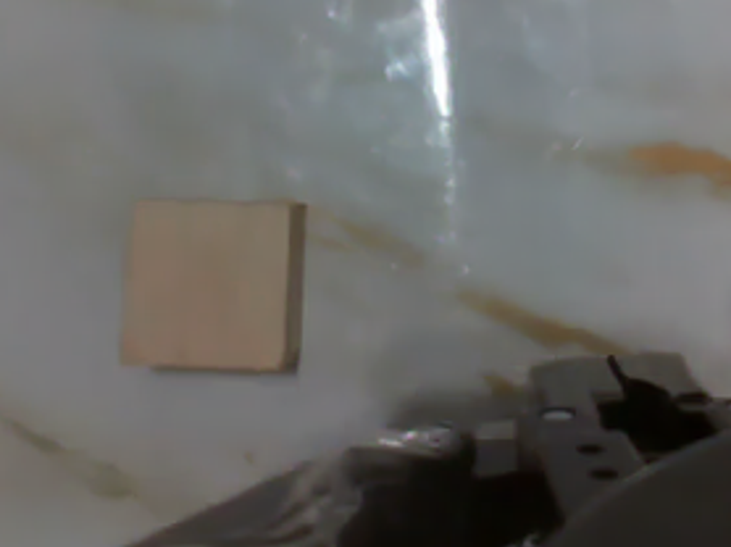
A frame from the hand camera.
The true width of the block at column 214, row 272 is 59mm.
